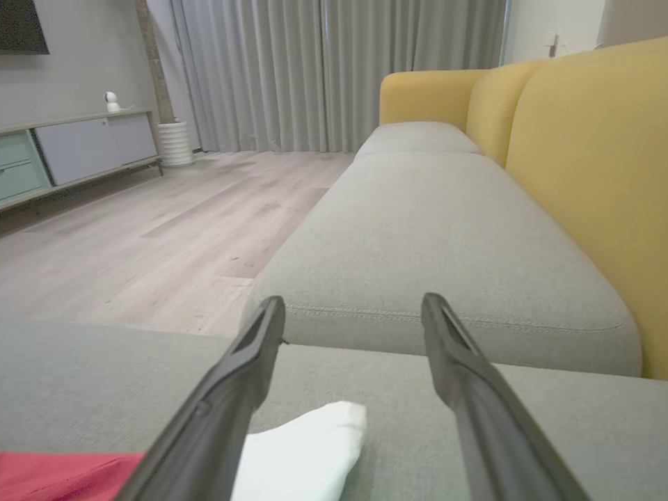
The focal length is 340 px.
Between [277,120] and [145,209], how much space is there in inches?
76.14

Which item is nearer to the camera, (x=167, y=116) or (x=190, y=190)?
(x=190, y=190)

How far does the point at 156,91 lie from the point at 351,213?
3.074 meters

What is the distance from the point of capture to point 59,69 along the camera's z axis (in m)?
2.295

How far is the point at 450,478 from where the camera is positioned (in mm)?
197

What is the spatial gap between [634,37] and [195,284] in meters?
1.645

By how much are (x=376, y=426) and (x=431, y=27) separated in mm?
3487

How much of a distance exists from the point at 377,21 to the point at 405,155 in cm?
241.6

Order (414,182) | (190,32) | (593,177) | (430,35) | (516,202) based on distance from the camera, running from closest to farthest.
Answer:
1. (593,177)
2. (516,202)
3. (414,182)
4. (430,35)
5. (190,32)

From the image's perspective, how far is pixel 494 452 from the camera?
58 millimetres

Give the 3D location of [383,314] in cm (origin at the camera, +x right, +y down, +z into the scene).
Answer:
(6.7, 8.6, 45.2)

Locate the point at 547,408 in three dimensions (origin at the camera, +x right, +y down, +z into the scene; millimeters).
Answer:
(166, 123, 248)

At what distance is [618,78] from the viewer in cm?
59.7

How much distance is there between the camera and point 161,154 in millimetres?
2853

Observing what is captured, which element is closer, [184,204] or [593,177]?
[593,177]

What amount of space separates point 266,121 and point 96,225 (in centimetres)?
219.7

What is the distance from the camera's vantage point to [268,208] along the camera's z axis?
6.444ft

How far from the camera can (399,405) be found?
0.256m

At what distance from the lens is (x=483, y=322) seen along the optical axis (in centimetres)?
42.2

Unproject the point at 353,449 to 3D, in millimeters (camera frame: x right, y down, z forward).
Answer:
(12, 122, 201)

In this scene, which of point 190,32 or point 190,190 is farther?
point 190,32

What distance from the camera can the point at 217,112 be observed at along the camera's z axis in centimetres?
368.0

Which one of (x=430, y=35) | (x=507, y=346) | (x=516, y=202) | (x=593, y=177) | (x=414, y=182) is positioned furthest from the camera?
(x=430, y=35)
